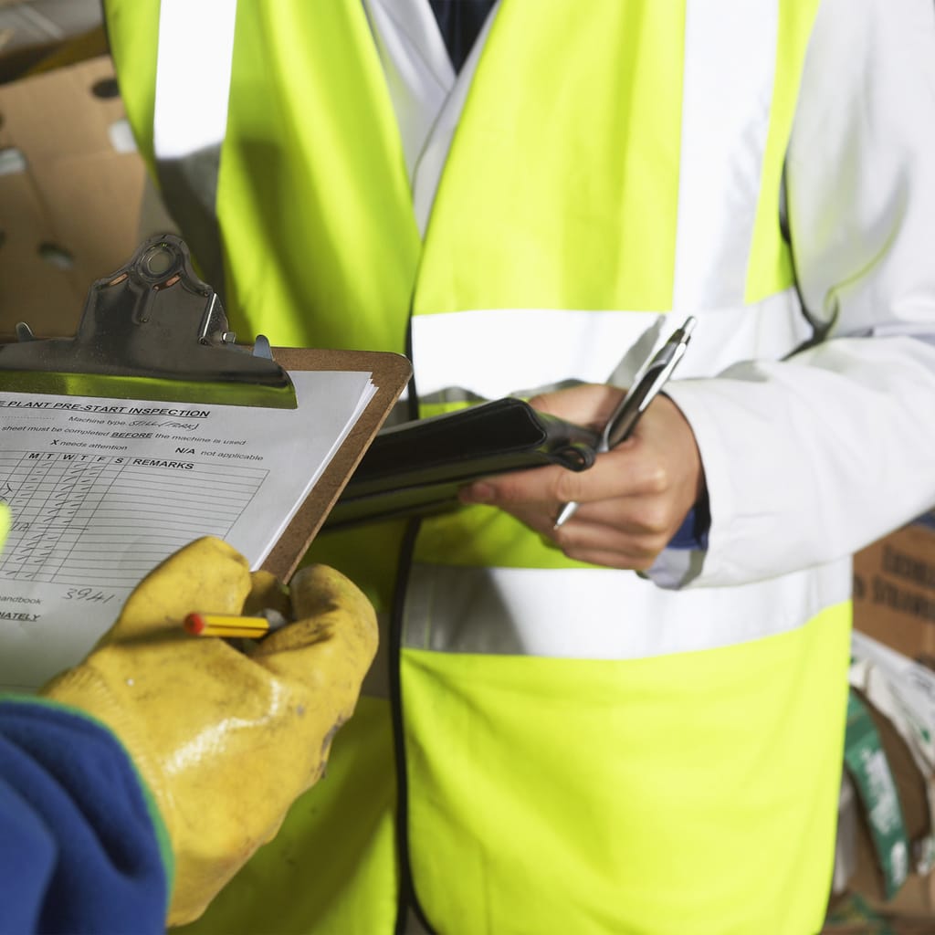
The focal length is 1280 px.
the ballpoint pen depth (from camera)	81 cm
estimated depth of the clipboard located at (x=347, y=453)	65 cm
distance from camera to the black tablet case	71 cm
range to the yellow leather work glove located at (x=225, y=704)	57 cm
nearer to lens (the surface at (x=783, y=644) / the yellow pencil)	The yellow pencil
